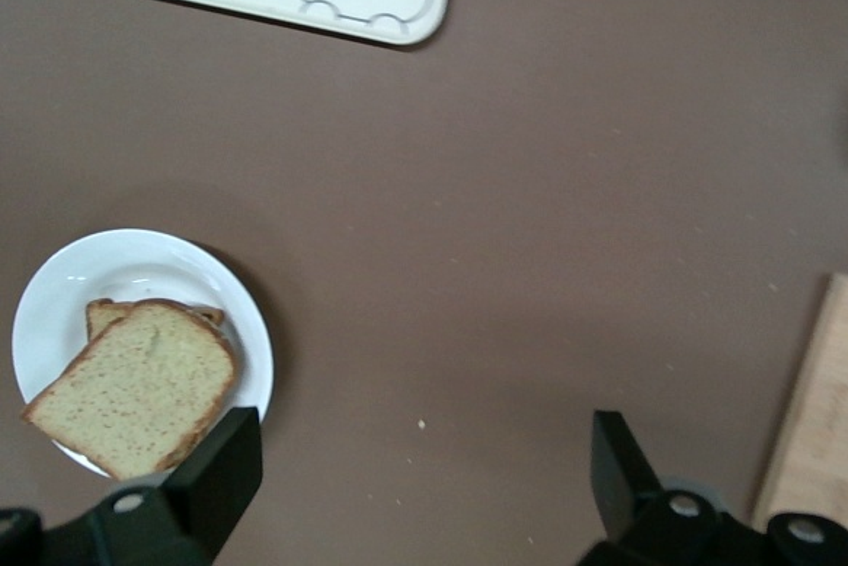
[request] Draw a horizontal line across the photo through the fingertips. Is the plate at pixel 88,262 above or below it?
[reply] Above.
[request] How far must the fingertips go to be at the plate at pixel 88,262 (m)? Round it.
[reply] Around 0.44 metres.
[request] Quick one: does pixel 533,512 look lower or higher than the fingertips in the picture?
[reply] Lower.
